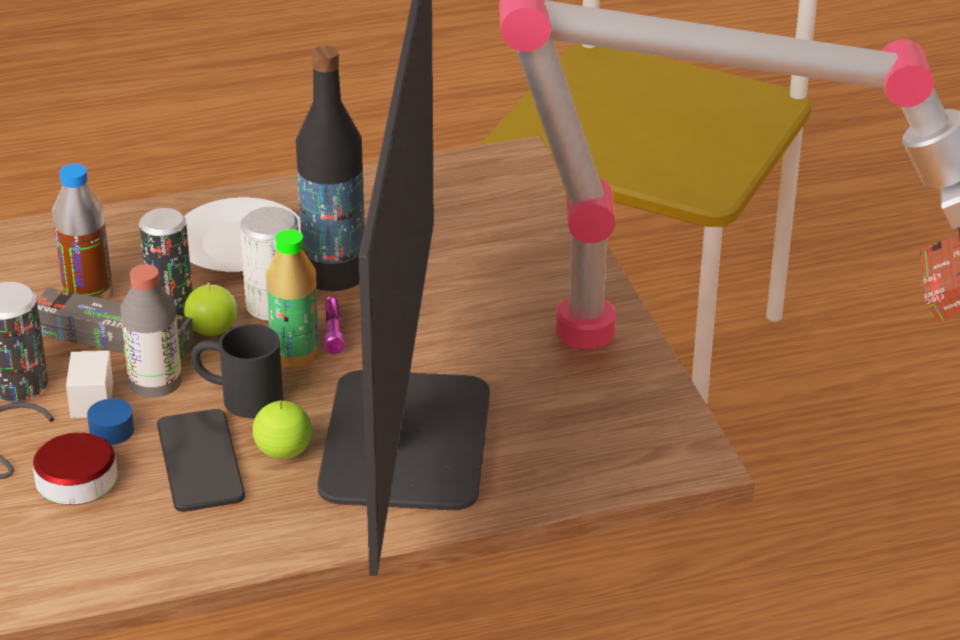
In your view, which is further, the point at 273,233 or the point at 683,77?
the point at 683,77

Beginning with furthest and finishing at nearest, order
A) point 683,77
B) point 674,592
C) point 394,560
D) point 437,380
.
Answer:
point 683,77 → point 674,592 → point 437,380 → point 394,560

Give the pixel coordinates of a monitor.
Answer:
[389,336]

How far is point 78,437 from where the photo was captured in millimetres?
2300

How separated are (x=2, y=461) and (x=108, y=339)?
218 millimetres

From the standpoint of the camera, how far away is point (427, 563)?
2.232m

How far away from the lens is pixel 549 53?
227.4 cm

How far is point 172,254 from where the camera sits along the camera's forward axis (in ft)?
8.056

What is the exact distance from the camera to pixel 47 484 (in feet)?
7.390

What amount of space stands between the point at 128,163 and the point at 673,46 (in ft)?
7.251

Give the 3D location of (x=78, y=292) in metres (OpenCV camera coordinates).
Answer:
(-0.467, -0.032, 2.532)

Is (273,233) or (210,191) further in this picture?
(210,191)

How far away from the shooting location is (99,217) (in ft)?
8.167

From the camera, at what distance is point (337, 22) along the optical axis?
4.766 meters

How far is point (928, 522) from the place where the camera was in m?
3.465

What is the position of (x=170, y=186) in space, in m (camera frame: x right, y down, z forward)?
(-0.602, -0.260, 4.236)

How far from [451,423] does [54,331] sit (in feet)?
1.585

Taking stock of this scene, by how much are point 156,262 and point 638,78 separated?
1.408 metres
